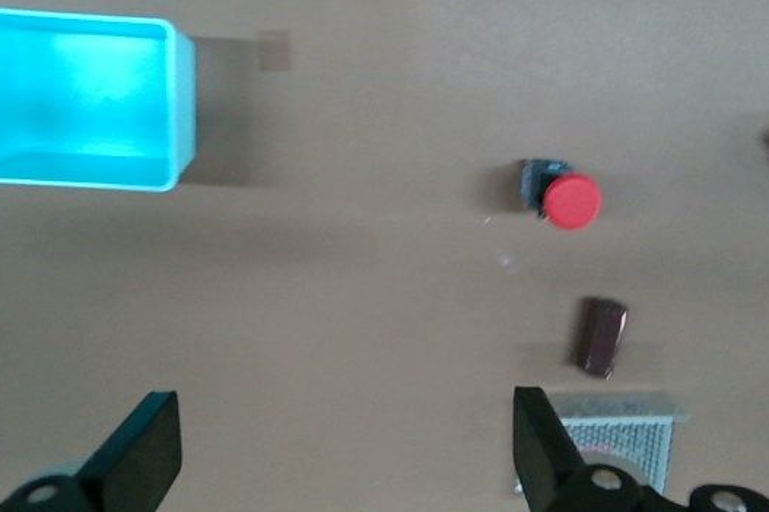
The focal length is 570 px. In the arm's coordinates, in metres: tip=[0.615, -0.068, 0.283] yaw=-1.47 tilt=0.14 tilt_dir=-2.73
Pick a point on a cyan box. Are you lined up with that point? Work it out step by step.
Cyan box: pixel (62, 98)
Spot straight below the gripper: (355, 186)
Error right in the picture ≈ -0.219 m
Error up in the picture ≈ 0.074 m
Picture right, in the arm's axes = (cos(yaw), sin(yaw)) = (cos(-1.47), sin(-1.47)) = (0.101, -0.995)
Picture up, in the arm's axes = (-sin(yaw), cos(yaw)) = (0.995, 0.101)
Move = error right * picture right + error up * picture up = -0.219 * (0.101, -0.995) + 0.074 * (0.995, 0.101) = (0.052, 0.225) m
New position = tip + move = (0.615, -0.068) + (0.052, 0.225) = (0.667, 0.157) m
Length of the move = sqrt(0.052^2 + 0.225^2) = 0.231 m
Lined up (within 0.02 m)? 0.231 >= 0.02, so no
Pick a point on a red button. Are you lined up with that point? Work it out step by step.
Red button: pixel (571, 200)
Spot straight below the gripper: (355, 186)
Error right in the picture ≈ 0.151 m
Error up in the picture ≈ 0.000 m
Picture right, in the arm's axes = (cos(yaw), sin(yaw)) = (cos(-1.47), sin(-1.47)) = (0.101, -0.995)
Picture up, in the arm's axes = (-sin(yaw), cos(yaw)) = (0.995, 0.101)
Move = error right * picture right + error up * picture up = 0.151 * (0.101, -0.995) + 0.000 * (0.995, 0.101) = (0.015, -0.150) m
New position = tip + move = (0.615, -0.068) + (0.015, -0.150) = (0.630, -0.218) m
Length of the move = sqrt(0.015^2 + (-0.150)^2) = 0.151 m
Lined up (within 0.02 m)? 0.151 >= 0.02, so no
